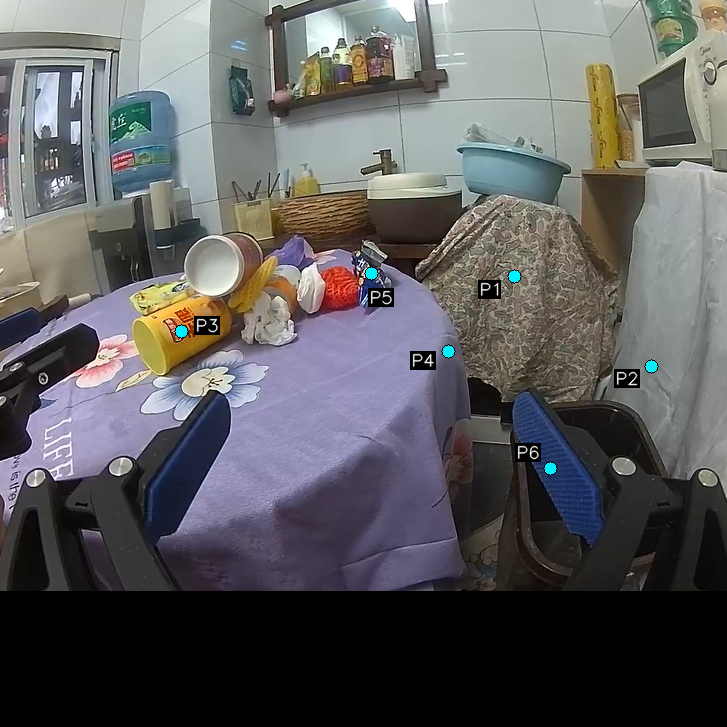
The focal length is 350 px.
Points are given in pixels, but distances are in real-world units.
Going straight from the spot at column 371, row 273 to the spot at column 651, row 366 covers 0.49 meters.
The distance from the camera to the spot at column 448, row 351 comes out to 0.38 meters.
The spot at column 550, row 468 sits 0.08 meters from the camera.
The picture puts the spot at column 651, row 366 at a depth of 0.43 meters.
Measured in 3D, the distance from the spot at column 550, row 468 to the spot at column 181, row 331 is 0.37 meters.
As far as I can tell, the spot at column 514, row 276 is 0.84 meters from the camera.
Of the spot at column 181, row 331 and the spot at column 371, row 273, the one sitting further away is the spot at column 371, row 273.
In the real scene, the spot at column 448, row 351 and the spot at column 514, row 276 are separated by 0.56 meters, point to point.
